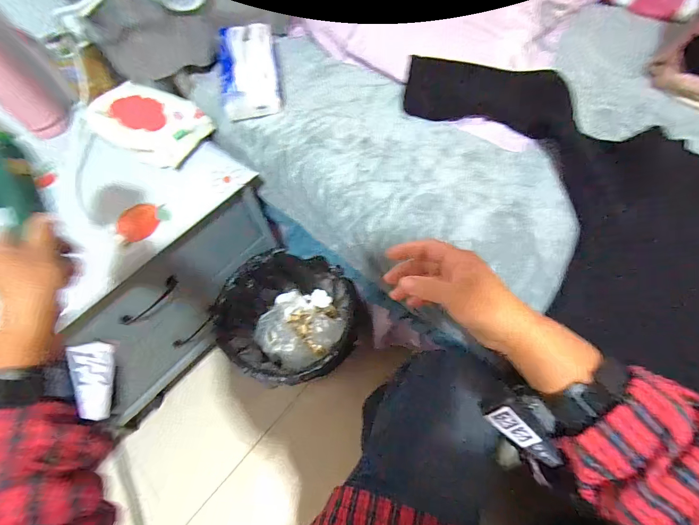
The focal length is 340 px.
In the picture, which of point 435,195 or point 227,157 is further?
point 227,157

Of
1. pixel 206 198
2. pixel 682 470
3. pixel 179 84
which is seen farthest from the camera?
pixel 179 84

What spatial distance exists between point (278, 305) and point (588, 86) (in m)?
0.724

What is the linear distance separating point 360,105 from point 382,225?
0.700ft

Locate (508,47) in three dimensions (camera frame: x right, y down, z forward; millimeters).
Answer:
(264, -358, 561)

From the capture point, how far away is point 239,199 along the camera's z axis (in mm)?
577

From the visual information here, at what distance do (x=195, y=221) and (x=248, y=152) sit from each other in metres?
0.144

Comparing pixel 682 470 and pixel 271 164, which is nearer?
pixel 682 470

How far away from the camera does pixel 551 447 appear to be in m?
0.272

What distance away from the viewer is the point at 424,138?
1.674 feet

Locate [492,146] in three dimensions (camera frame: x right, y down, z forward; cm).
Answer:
(21.5, -17.4, 50.7)

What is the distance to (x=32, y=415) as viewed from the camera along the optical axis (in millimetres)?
270

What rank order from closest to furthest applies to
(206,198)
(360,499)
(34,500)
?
(34,500) → (360,499) → (206,198)

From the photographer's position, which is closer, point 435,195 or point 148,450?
point 435,195

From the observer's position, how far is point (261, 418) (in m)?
0.844

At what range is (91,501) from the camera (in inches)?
10.81

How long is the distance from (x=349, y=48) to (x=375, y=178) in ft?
0.925

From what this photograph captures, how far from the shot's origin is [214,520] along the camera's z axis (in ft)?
2.492

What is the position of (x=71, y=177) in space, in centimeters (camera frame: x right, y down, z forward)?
(-45.8, -14.1, 55.6)

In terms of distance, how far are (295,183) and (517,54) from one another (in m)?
0.425

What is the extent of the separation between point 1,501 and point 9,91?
2.180ft

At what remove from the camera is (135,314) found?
1.907 feet

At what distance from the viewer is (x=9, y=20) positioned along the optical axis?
0.535 meters
